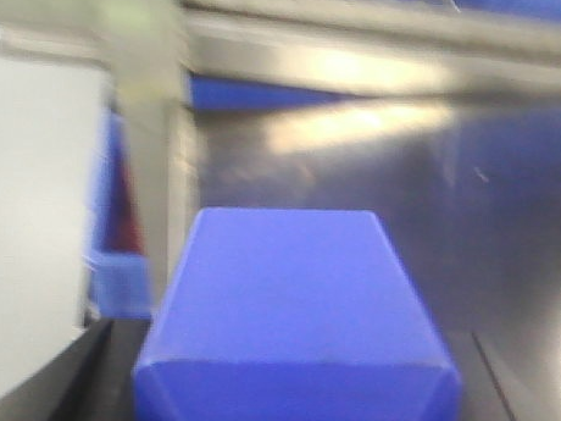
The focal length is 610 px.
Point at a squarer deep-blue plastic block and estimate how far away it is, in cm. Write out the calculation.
Location: (295, 374)
Edges: (134, 380), (459, 385)
Apparent span = sqrt((459 - 134)^2 + (385 - 380)^2) = 325 px
Physical span: about 4.2 cm
Distance from the camera = focal length * physical span / apparent span = 610 * 4.2 / 325 = 7.9 cm
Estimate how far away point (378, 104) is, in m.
0.582
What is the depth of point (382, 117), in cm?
56.6
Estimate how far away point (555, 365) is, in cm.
37.5
